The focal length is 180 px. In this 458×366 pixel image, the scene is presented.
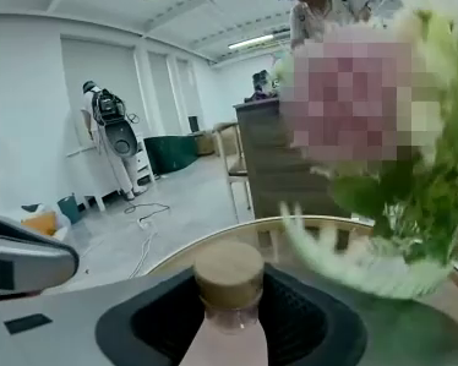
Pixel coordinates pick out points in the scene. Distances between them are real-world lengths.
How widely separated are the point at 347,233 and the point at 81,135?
3012mm

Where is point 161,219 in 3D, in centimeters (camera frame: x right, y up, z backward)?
(-59.1, -32.3, -155.0)

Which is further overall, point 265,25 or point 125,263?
point 265,25

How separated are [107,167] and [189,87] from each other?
10.486 feet

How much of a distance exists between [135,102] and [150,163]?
1233 mm

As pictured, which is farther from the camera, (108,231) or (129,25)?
(129,25)

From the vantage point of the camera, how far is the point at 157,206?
1843mm

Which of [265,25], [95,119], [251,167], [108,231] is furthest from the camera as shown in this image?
[265,25]

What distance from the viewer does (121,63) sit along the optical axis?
268.5 cm

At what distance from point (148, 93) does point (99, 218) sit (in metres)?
2.510

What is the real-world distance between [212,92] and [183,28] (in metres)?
1.856

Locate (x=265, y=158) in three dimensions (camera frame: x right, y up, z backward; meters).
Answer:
(0.154, 0.105, -0.773)

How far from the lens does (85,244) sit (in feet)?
4.383

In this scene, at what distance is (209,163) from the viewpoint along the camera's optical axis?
3203 mm

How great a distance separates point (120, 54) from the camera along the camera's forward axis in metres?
2.625

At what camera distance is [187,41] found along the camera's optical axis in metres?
3.672

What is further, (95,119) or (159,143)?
(159,143)

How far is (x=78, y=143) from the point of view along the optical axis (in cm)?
207.2

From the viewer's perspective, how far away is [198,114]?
465.9 cm

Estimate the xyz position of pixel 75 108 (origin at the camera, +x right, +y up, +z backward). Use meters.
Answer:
(-2.157, 1.006, -2.028)

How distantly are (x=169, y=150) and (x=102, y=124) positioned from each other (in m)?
1.298

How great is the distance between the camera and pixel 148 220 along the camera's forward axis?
61.30 inches

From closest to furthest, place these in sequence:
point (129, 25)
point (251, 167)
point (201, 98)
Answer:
point (251, 167)
point (129, 25)
point (201, 98)
